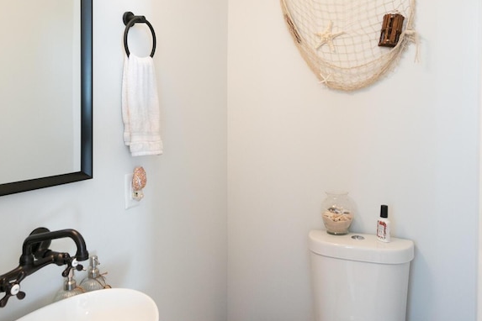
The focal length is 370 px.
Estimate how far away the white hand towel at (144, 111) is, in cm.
118.8
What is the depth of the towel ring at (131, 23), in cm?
120.0
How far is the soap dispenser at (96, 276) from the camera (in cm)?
101.6
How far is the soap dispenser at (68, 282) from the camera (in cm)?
93.6
